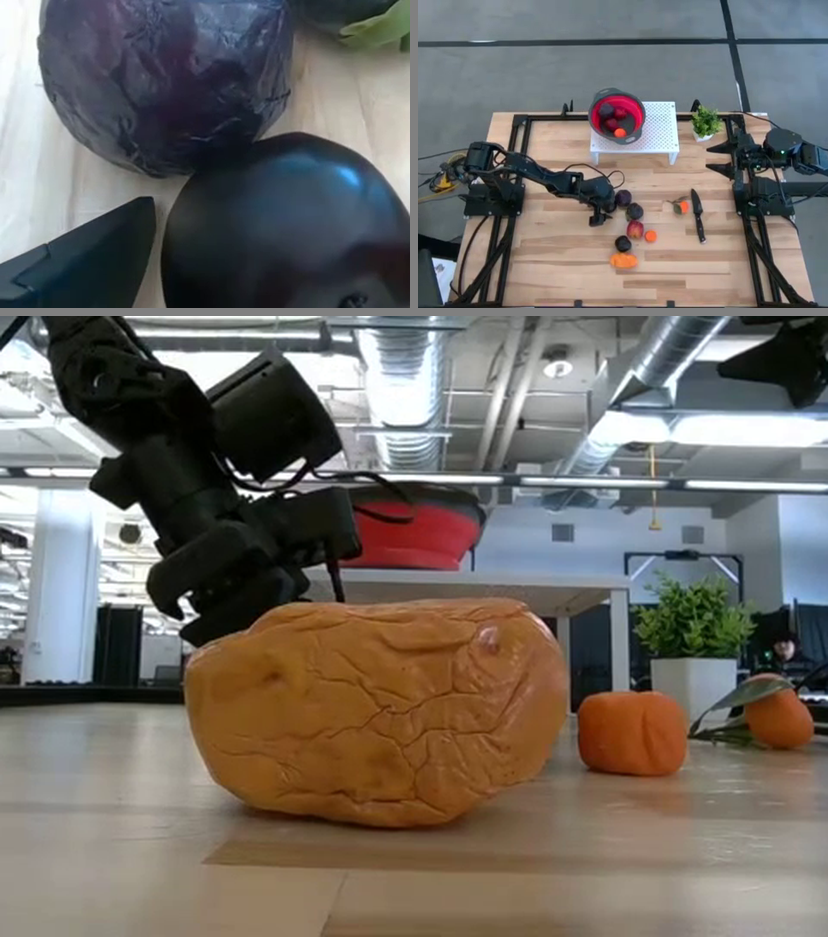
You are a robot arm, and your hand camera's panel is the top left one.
The left/right gap between the gripper fingers and the smooth dark plum @ (291,242) measures 0.004 m to the left.
Seen from the camera, the smooth dark plum @ (291,242) lies at a depth of 0.074 m.
